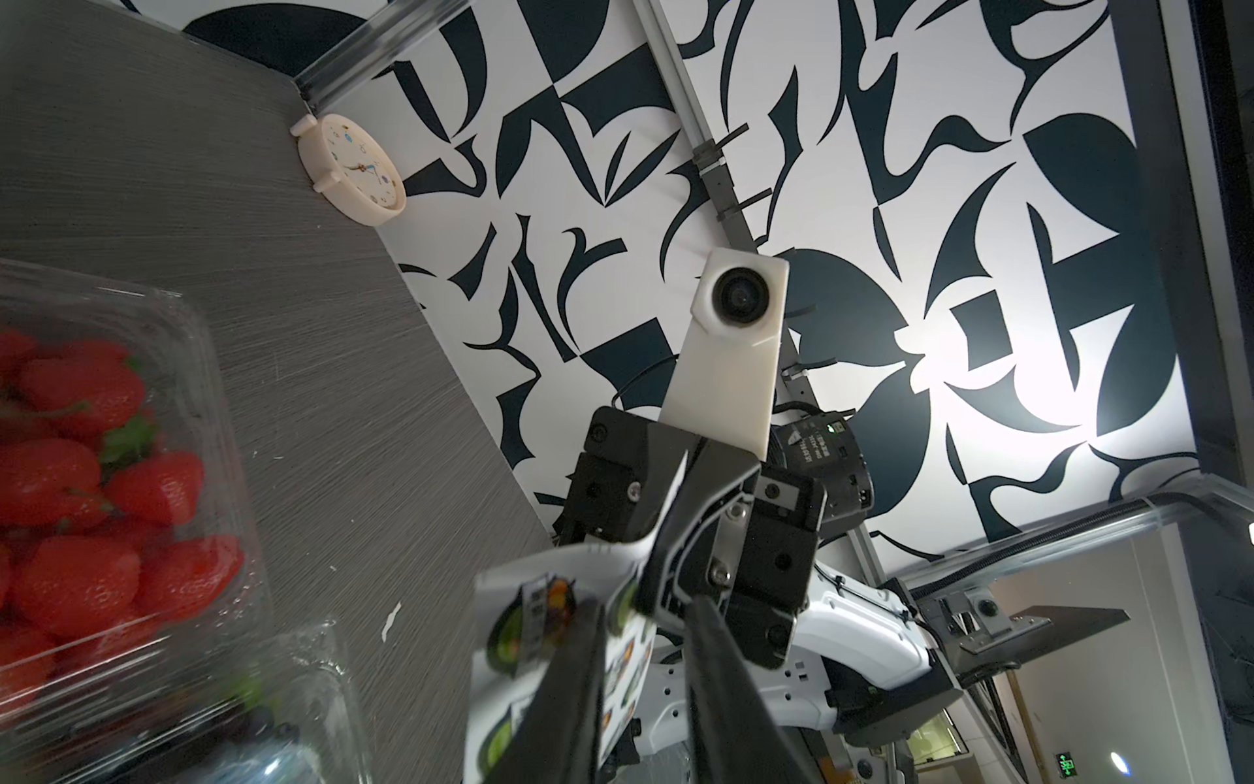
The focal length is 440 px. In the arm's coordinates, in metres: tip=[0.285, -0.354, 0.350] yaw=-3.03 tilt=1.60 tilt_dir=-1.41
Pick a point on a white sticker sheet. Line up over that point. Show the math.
White sticker sheet: pixel (536, 611)
Spot straight below the gripper: (636, 625)
Gap right in the picture ~ -0.021 m
Gap up in the picture ~ -0.008 m (measured in the arm's xy plane; from this camera angle, the point appears above the landing spot)
Picture right, in the arm's axes = (cos(yaw), sin(yaw)) = (cos(-3.03), sin(-3.03)) = (-0.994, -0.111)
Picture up, in the arm's axes = (-sin(yaw), cos(yaw)) = (0.111, -0.994)
Move = gap right * picture right + gap up * picture up = -0.021 * (-0.994, -0.111) + (-0.008) * (0.111, -0.994) = (0.020, 0.010) m
New position = tip + move = (0.285, -0.354) + (0.020, 0.010) = (0.305, -0.344) m
Length of the move = sqrt(0.020**2 + 0.010**2) = 0.022 m
Lined up to begin with (within 0.02 m)? 0.022 >= 0.02, so no
